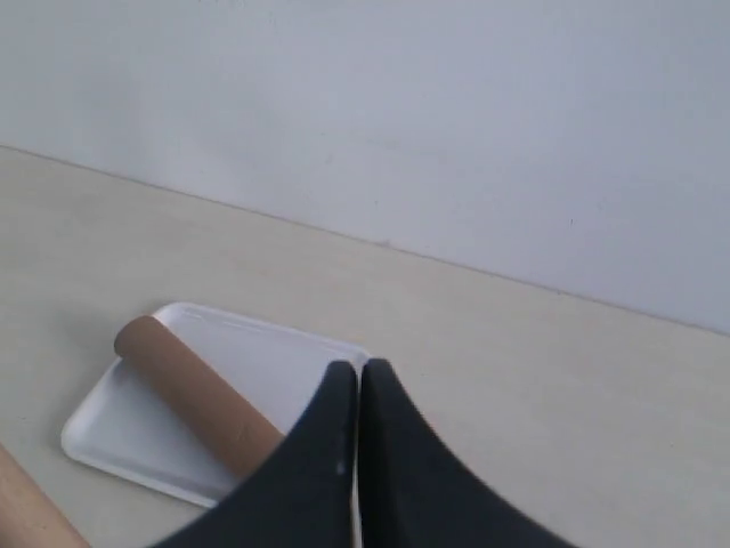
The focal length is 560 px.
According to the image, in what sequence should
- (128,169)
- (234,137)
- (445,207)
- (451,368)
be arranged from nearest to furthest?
(451,368)
(445,207)
(234,137)
(128,169)

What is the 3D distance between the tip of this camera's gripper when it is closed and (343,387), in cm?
2.0

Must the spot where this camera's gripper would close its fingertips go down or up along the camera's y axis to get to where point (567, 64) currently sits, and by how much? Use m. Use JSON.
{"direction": "up", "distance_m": 0.195}

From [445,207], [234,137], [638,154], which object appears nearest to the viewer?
[638,154]

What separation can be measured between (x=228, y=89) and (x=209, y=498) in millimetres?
438

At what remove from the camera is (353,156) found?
0.655 m

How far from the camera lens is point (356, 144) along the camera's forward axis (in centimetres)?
64.1

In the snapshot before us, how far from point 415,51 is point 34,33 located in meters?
0.514

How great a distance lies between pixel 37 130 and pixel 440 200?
0.635 m

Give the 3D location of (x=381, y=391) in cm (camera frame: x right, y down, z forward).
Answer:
(0.3, 2.5, 10.1)

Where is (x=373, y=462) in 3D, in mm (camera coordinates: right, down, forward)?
(2, 33, 87)

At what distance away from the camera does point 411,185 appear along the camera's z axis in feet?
2.129

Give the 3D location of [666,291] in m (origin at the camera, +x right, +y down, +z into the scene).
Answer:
(0.325, 0.044, 0.608)

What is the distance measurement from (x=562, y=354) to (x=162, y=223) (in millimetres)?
545

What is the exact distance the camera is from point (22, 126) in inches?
34.19

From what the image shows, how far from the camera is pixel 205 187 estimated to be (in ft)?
2.606

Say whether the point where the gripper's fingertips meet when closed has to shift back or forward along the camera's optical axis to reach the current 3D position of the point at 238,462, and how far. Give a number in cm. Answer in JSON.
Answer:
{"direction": "forward", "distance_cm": 35.1}

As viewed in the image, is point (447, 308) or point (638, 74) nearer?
point (638, 74)

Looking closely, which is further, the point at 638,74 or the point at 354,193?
the point at 354,193

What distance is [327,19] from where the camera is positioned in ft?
1.824

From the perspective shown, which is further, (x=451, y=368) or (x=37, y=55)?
(x=37, y=55)

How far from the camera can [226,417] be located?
0.494 m

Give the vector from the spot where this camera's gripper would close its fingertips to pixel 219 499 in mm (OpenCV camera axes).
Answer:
(-123, 182, 367)

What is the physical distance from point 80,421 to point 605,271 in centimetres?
56.0

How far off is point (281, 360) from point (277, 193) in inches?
9.61

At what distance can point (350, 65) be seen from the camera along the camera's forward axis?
578 millimetres

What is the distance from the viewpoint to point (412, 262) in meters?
0.714
